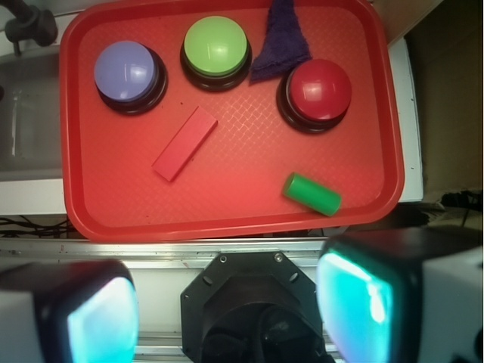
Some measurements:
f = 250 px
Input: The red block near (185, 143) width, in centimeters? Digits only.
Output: 2.9
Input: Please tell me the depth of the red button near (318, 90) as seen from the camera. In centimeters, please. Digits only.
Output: 26.3
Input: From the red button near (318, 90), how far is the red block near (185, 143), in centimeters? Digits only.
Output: 15.6
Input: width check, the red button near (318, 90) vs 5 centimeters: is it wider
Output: Yes
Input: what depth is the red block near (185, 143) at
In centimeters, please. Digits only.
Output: 28.6
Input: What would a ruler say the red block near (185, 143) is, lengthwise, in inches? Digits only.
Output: 3.6
